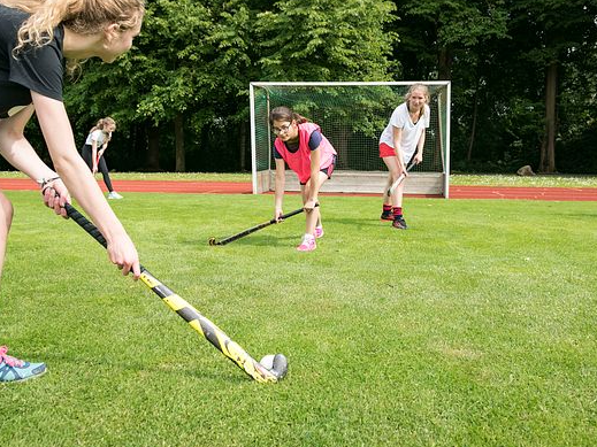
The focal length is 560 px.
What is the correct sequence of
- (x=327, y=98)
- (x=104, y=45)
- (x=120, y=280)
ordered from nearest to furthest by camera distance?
(x=104, y=45)
(x=120, y=280)
(x=327, y=98)

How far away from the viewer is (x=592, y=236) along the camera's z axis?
21.8ft

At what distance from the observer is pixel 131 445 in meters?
2.04

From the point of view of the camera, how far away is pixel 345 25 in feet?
66.0

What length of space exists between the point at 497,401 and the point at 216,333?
4.11 ft

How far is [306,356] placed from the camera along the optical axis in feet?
9.32

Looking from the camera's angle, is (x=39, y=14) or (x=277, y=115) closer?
(x=39, y=14)

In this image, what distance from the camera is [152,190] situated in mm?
14089

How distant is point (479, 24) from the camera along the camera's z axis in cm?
2421

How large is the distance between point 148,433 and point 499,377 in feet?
5.16

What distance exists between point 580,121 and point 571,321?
27952mm

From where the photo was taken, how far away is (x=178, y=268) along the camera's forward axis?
190 inches

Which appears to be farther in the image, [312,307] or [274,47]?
[274,47]

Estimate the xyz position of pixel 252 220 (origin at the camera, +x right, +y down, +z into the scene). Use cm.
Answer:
(-67, -5, 814)

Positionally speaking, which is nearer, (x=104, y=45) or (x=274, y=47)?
(x=104, y=45)

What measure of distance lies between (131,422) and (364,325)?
5.11 feet

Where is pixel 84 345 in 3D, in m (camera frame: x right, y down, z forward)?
(-1.13, 0.65, 3.00)

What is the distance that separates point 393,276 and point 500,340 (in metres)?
1.56

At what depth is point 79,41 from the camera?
235cm

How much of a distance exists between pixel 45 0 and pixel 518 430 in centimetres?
254

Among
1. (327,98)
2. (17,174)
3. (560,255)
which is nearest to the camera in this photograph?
(560,255)

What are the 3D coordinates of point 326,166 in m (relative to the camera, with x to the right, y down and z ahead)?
(0.32, -0.66, 6.38)

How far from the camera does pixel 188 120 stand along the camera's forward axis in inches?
975
